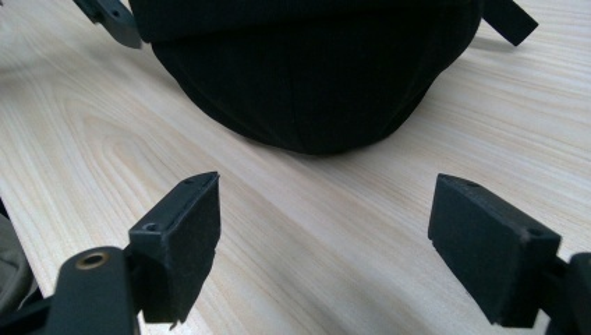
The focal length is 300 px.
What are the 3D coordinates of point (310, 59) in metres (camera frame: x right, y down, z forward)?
(0.006, -0.040, 0.112)

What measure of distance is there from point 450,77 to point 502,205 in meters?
0.157

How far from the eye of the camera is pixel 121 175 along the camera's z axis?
0.616ft

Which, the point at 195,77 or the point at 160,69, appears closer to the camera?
the point at 195,77

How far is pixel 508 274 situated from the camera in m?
0.067

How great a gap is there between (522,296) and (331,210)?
88 millimetres

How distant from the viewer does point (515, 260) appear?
65mm

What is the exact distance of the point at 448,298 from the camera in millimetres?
115

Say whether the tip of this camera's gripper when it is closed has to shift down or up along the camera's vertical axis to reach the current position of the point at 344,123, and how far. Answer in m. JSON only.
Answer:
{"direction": "up", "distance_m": 0.027}

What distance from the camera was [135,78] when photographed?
0.258m

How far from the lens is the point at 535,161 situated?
0.500 feet

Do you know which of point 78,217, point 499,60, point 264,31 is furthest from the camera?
point 499,60

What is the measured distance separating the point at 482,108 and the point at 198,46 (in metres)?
0.163

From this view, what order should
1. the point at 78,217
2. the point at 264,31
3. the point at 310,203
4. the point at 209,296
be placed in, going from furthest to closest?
the point at 78,217, the point at 310,203, the point at 209,296, the point at 264,31

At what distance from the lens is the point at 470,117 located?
176 millimetres

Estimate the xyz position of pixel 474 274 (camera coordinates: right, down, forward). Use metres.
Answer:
(0.046, 0.028, 0.078)

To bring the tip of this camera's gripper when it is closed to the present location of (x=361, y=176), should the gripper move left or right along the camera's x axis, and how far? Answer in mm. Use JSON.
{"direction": "right", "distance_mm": 26}

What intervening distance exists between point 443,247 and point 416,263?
0.037 m

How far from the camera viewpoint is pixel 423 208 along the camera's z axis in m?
0.139

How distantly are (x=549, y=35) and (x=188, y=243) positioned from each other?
27.5cm

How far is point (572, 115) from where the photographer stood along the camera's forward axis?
0.167 metres

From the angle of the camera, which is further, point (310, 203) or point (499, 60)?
point (499, 60)

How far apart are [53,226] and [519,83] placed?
11.48 inches

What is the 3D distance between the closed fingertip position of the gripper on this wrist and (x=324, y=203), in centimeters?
4.0

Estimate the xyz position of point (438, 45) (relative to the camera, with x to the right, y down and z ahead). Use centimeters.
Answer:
(5.6, -4.8, 11.8)

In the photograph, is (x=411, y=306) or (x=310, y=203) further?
(x=310, y=203)

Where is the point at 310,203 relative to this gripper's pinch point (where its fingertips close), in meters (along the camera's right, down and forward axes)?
(-0.001, 0.011, 0.039)
